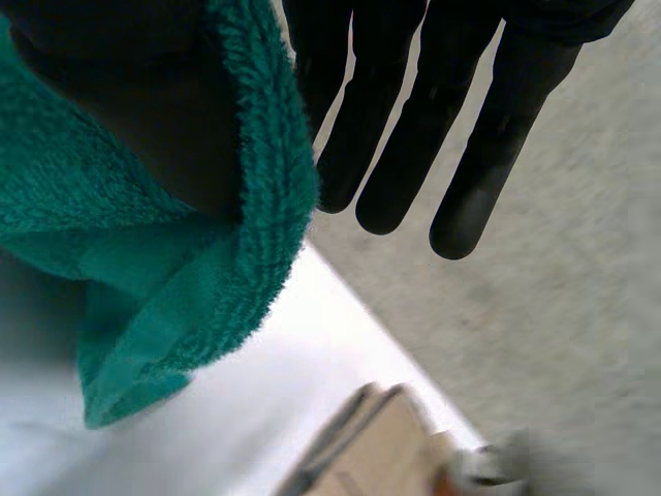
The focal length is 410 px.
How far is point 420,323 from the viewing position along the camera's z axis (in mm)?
672

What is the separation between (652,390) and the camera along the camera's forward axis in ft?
1.81

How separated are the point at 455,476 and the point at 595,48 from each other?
54.7 cm

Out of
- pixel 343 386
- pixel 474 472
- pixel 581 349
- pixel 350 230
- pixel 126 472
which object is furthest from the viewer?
pixel 350 230

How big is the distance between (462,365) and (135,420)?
0.52m

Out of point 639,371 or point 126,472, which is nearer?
point 126,472

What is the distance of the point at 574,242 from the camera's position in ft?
1.86

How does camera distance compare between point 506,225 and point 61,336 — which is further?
point 506,225

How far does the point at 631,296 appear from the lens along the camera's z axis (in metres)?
0.55

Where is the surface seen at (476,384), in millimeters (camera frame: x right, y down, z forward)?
(239, 224, 647)

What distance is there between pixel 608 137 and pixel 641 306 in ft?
0.76

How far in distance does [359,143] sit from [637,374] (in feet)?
2.08

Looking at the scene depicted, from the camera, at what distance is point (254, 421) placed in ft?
1.14

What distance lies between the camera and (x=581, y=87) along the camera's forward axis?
1.768 feet

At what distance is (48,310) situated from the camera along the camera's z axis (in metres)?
0.29

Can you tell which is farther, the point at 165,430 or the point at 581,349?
the point at 581,349

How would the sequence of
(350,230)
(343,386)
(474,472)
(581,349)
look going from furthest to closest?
(350,230)
(581,349)
(343,386)
(474,472)

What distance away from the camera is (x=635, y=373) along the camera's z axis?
0.56 m

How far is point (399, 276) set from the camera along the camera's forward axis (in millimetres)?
678

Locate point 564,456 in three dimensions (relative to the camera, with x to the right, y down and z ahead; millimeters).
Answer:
(153, 136, 260)

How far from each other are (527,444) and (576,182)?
0.40m

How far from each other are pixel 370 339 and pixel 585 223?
1.128ft

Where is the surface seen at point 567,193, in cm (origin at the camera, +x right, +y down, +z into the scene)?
(33.5, -7.1, 56.3)
